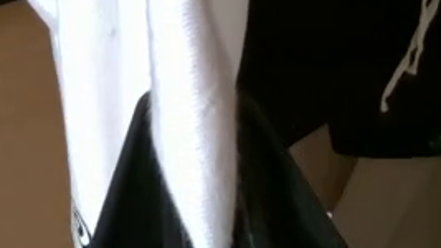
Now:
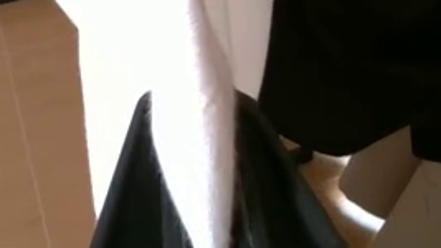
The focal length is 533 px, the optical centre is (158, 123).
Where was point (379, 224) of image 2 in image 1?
hidden
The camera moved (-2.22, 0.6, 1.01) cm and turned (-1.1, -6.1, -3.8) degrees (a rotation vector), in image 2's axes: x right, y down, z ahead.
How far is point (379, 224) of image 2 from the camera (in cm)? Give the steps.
Same point in image 1: hidden, so can't triangulate
Estimated depth ≈ 117.8 cm
